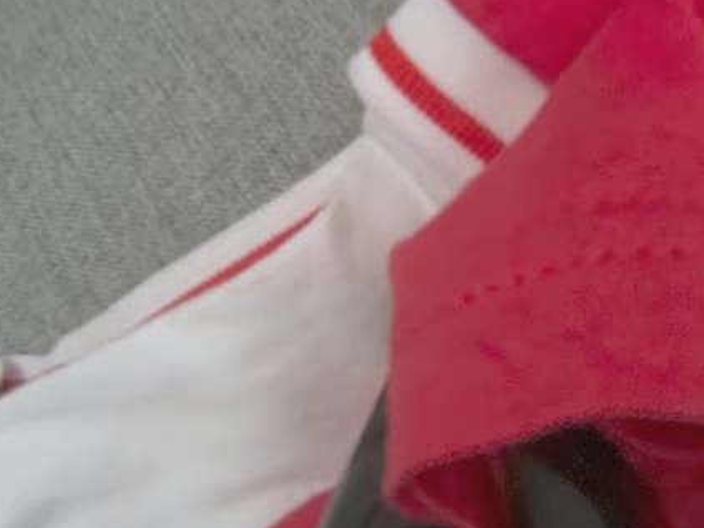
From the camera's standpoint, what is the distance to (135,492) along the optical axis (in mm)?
109

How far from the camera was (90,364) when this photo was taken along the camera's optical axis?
112 millimetres

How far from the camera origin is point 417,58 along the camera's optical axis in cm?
9.4

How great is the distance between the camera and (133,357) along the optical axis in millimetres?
110

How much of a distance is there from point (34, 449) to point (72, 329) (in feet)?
0.107

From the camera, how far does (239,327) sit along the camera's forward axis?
0.107 m

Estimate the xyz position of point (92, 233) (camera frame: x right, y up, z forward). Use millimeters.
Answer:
(-42, 5, 139)

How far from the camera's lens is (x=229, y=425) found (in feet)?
0.351

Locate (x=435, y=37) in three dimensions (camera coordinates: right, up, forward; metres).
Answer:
(0.010, 0.026, 0.092)

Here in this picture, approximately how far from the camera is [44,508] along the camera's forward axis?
110 mm

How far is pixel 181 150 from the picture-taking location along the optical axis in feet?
0.427

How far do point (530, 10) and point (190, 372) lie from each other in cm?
6.2

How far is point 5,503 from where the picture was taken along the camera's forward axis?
0.361ft

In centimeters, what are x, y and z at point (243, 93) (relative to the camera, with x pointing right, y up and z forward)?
(-1.6, 2.6, 12.5)
